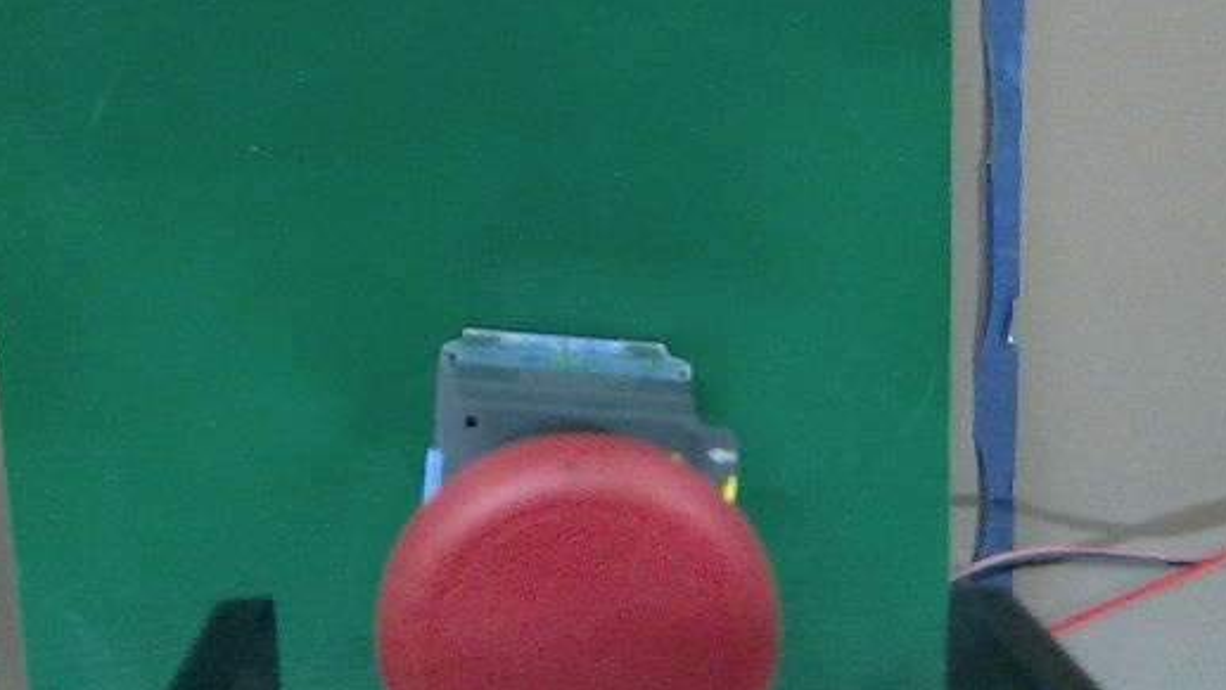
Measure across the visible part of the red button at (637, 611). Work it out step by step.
Physical size ~ 5.0 cm
Edges: (380, 611), (778, 611)
Apparent size = 778 - 380 = 398 px
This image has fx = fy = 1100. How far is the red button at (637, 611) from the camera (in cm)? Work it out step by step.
Depth = focal length * physical size / apparent size = 1100 * 5.0 / 398 = 13.8 cm
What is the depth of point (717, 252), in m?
0.171
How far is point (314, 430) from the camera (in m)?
0.172
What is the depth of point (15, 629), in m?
0.249
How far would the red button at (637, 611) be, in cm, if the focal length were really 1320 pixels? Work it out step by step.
Depth = focal length * physical size / apparent size = 1320 * 5.0 / 398 = 16.6 cm
